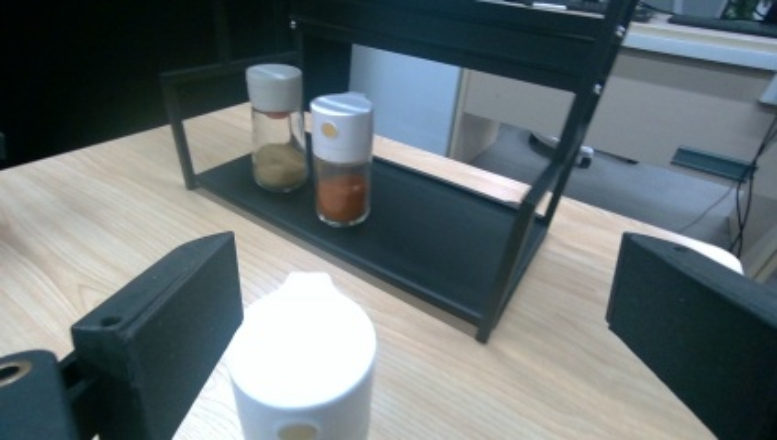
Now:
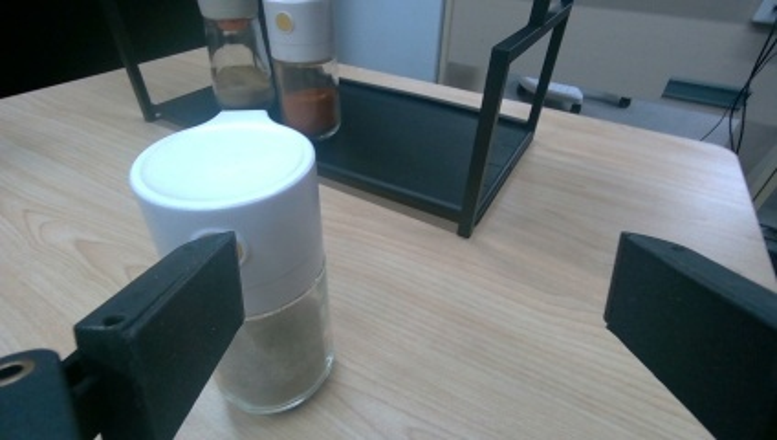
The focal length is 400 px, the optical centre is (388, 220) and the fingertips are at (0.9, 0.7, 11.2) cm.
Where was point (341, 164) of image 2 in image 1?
[372, 258]
